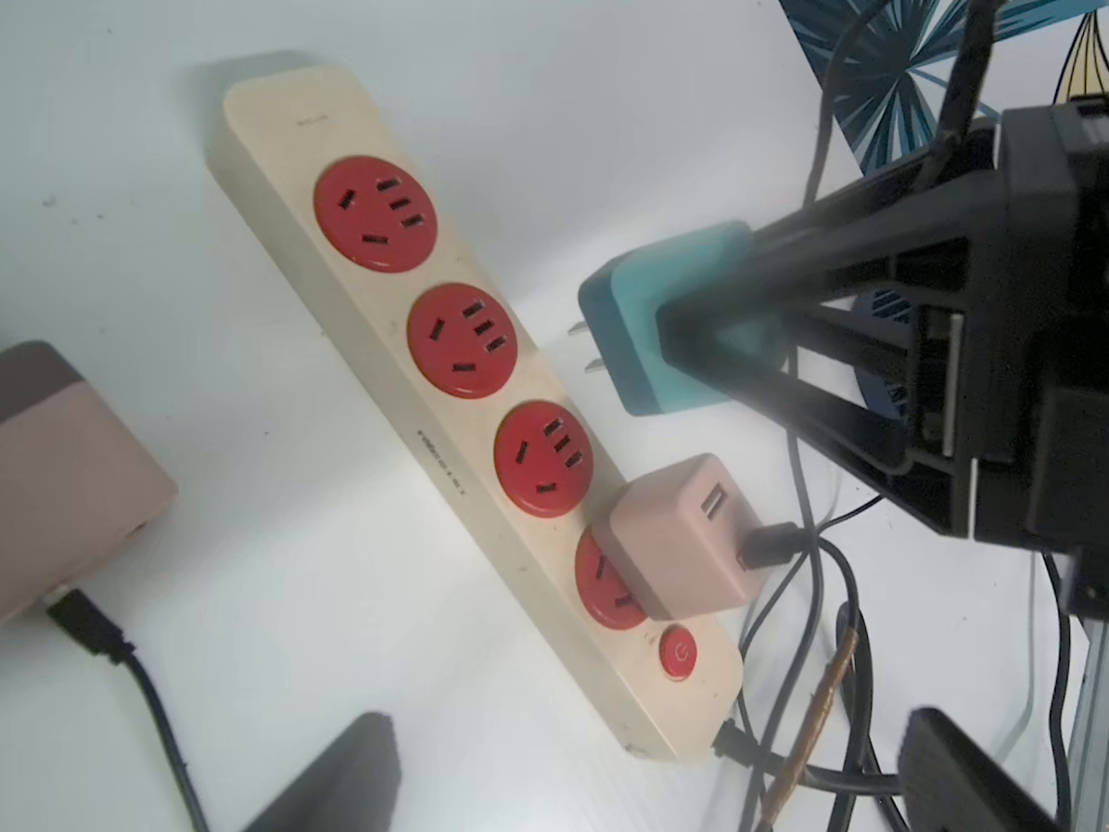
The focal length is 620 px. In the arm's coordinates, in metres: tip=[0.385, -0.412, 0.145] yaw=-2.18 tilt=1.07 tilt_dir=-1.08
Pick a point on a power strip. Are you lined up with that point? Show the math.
Power strip: at (317, 177)
Spot straight below the gripper: (377, 710)
Gap right in the picture ≈ -0.051 m
Gap up in the picture ≈ 0.138 m
Picture right, in the arm's axes = (cos(yaw), sin(yaw)) = (cos(-2.18), sin(-2.18)) = (-0.572, -0.820)
Picture up, in the arm's axes = (-sin(yaw), cos(yaw)) = (0.820, -0.572)
Move = gap right × picture right + gap up × picture up = -0.051 × (-0.572, -0.820) + 0.138 × (0.820, -0.572) = (0.142, -0.037) m
Goal = tip + move = (0.385, -0.412) + (0.142, -0.037) = (0.527, -0.449) m
Distance to move = √(0.142² + (-0.037)²) = 0.147 m
Lined up (within 0.02 m)? 0.147 ≥ 0.02, so no
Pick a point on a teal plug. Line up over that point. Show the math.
Teal plug: at (626, 293)
Spot straight below the gripper: (377, 710)
Gap right in the picture ≈ 0.016 m
Gap up in the picture ≈ 0.094 m
Picture right, in the arm's axes = (cos(yaw), sin(yaw)) = (cos(-2.18), sin(-2.18)) = (-0.572, -0.820)
Picture up, in the arm's axes = (-sin(yaw), cos(yaw)) = (0.820, -0.572)
Move = gap right × picture right + gap up × picture up = 0.016 × (-0.572, -0.820) + 0.094 × (0.820, -0.572) = (0.068, -0.067) m
Goal = tip + move = (0.385, -0.412) + (0.068, -0.067) = (0.453, -0.479) m
Distance to move = √(0.068² + (-0.067)²) = 0.095 m
Lined up before the move (within 0.02 m)? 0.095 ≥ 0.02, so no
